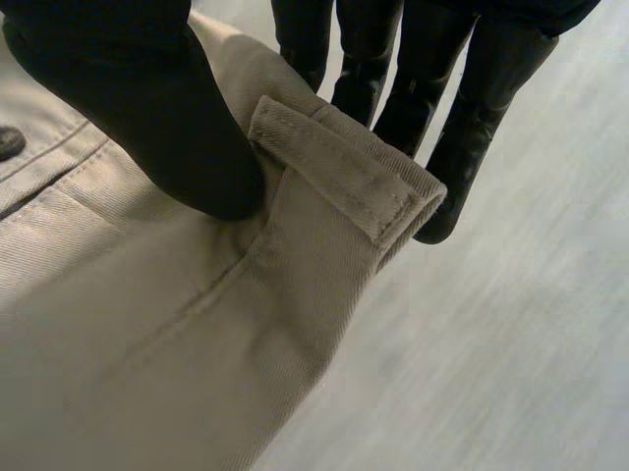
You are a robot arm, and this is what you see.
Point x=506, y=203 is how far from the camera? 0.501 metres
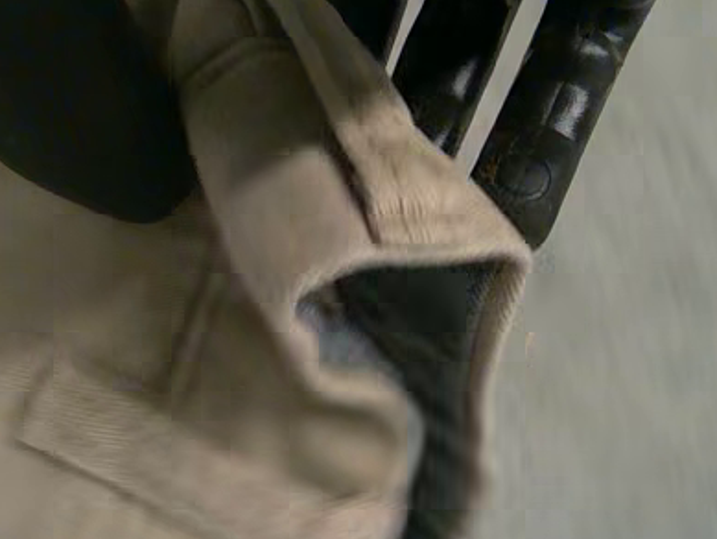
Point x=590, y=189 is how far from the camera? 0.602 metres
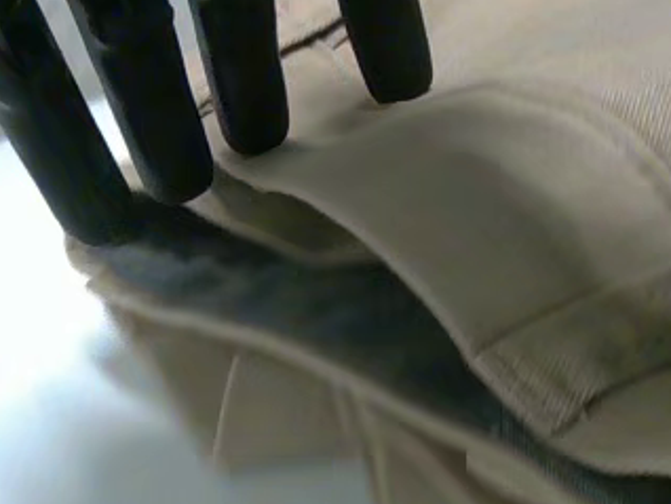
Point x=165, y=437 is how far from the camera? 0.344 metres
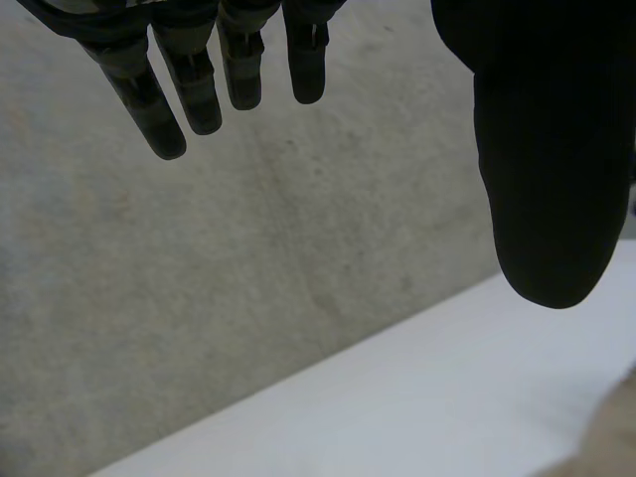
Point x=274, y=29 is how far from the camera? 0.753 metres
